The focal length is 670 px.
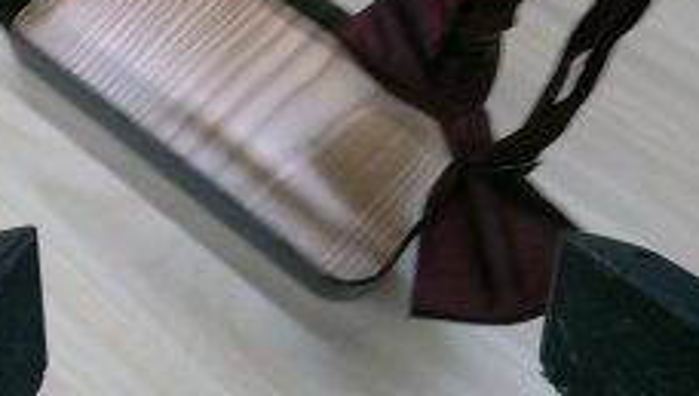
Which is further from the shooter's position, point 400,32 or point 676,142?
point 676,142

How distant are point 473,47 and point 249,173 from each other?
109mm

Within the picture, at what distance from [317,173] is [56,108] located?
0.385ft

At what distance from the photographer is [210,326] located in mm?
250

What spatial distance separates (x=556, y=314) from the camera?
9.9 cm

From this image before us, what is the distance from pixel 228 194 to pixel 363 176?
0.203 ft

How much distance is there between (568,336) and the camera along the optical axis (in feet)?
0.318

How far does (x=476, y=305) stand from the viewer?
0.198 metres

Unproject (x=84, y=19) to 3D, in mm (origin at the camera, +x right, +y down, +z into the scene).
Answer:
(-119, -80, 286)

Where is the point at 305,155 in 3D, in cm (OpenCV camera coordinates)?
(-1.9, -1.8, 28.0)

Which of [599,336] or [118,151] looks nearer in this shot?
[599,336]

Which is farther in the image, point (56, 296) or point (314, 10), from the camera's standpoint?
point (314, 10)

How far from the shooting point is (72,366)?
0.235 metres

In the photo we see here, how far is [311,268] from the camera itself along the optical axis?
24.2 centimetres

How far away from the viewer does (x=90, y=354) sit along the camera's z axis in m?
0.238

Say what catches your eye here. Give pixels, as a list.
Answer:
- twisted strap (608,29)
- dark red bow tie (473,201)

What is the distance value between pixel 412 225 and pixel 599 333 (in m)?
0.187

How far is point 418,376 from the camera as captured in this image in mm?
258
